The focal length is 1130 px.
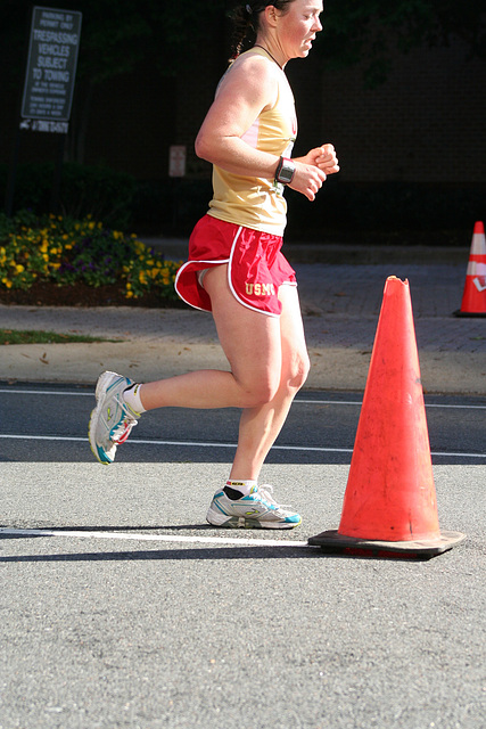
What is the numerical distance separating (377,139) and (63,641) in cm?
2447

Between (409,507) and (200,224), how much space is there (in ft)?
4.51

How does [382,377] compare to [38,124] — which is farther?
[38,124]

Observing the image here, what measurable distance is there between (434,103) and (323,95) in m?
2.64

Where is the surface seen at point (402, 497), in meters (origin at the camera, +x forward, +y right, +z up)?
(4.27, 0.60, -0.50)

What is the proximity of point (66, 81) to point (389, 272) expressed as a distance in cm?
614

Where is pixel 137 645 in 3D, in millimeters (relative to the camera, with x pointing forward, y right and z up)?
(3328, -312, -828)

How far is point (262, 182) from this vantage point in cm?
443

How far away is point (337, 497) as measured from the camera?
17.9ft

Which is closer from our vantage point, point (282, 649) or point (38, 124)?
point (282, 649)

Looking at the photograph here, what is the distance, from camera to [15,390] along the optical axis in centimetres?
873

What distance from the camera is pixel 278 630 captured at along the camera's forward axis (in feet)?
11.4

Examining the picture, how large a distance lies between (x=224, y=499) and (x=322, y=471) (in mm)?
1502

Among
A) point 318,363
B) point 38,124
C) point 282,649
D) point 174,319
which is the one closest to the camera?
point 282,649

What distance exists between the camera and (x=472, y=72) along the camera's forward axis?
85.0 ft

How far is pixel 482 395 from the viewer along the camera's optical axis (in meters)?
8.92

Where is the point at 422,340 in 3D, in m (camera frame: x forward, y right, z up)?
(11.18, 1.78, 0.24)

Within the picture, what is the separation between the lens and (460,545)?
4.53 metres

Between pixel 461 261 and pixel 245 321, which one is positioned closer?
pixel 245 321

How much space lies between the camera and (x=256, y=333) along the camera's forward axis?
439 cm

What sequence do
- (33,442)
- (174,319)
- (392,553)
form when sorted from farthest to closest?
(174,319) → (33,442) → (392,553)

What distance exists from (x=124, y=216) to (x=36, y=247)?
414 centimetres

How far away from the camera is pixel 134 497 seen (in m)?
5.36
